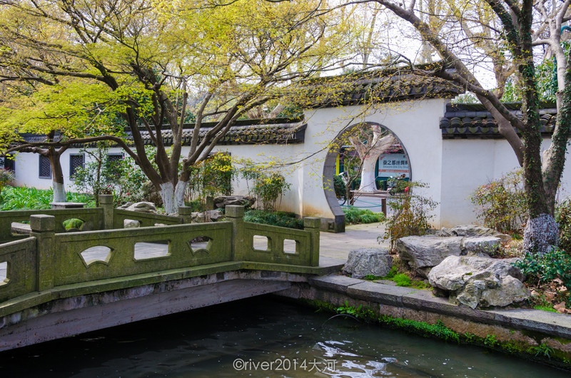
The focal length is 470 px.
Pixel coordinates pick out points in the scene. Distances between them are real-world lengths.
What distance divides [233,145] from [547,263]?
33.1ft

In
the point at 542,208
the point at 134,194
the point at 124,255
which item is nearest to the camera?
the point at 124,255

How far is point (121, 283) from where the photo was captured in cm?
545

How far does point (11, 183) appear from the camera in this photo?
23000 millimetres

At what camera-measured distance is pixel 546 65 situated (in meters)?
9.17

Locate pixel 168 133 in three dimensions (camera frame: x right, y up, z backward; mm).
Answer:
(-4051, 1920, -16266)

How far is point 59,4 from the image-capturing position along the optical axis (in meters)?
8.62

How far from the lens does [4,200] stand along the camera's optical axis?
16.7 metres

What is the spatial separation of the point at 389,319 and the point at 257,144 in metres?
7.34

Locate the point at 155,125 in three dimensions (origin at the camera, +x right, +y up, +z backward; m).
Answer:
(-2.76, 1.36, -10.00)

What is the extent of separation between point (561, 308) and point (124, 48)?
789 centimetres

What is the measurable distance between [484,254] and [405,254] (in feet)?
3.78

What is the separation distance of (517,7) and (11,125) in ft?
30.0

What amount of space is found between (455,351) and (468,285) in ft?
2.74

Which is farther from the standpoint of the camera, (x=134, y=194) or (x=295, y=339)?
(x=134, y=194)

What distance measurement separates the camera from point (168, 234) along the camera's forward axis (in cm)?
608

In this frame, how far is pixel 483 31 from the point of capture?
38.3ft

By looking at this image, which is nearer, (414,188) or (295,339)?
(295,339)

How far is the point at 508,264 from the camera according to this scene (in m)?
6.43

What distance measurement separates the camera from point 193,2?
27.9ft

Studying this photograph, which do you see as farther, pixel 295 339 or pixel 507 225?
pixel 507 225

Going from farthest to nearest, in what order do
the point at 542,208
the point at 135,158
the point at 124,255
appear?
the point at 135,158, the point at 542,208, the point at 124,255

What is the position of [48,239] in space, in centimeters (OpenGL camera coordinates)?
(-249, -53, -491)
